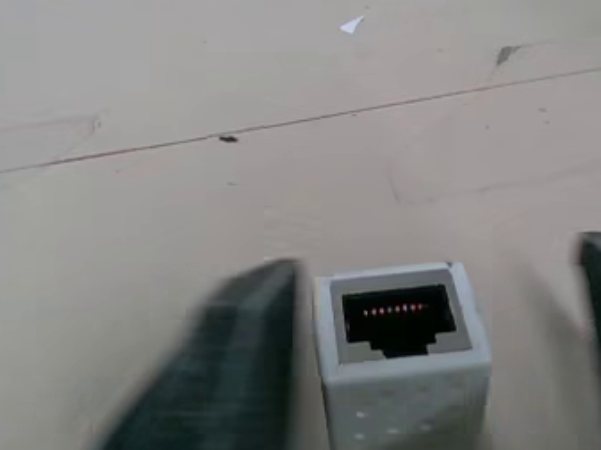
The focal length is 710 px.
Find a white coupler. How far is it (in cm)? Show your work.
Location: (402, 386)
Opposite edges: (325, 402), (490, 380)
Span in pixels = sqrt((490 - 325)^2 + (402 - 380)^2) = 166 px
Actual span ≈ 2.0 cm
Distance from the camera = focal length * actual span / span in pixels = 710 * 2.0 / 166 = 8.6 cm
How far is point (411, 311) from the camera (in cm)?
9.8
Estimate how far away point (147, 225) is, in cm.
14.7
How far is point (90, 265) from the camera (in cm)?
13.8
